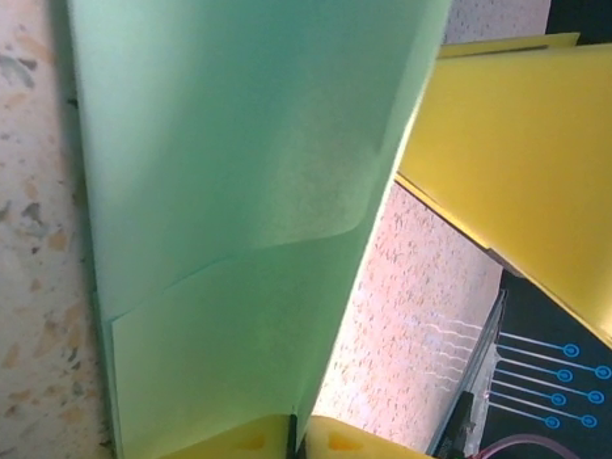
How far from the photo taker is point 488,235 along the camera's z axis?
69 millimetres

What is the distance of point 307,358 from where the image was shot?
0.09 m

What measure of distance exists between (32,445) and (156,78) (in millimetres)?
51

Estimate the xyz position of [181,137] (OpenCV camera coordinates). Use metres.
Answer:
(-0.017, -0.013, 0.070)

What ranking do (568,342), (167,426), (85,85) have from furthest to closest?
(568,342), (167,426), (85,85)

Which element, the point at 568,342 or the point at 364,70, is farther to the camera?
the point at 568,342

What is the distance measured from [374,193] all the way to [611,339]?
0.04m

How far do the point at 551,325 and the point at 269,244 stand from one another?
642mm

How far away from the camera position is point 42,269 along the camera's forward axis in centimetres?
6.1

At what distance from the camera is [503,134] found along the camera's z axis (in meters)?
0.07

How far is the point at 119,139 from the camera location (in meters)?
0.07

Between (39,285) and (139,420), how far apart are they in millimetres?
30

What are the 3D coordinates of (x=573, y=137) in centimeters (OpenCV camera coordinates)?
(3.2, -1.1, 6.2)

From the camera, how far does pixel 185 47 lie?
67mm

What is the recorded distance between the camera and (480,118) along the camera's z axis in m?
0.07

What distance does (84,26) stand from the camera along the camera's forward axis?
59 millimetres

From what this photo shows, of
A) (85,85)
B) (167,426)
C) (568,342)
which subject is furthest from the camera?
(568,342)

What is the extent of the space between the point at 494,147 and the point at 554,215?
1.1cm

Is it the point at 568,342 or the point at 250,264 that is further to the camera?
the point at 568,342

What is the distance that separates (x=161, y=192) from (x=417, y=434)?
282 mm

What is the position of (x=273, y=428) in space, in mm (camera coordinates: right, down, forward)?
(-5, 32, 80)

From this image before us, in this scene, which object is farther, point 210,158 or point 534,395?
point 534,395

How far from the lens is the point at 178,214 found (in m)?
0.07
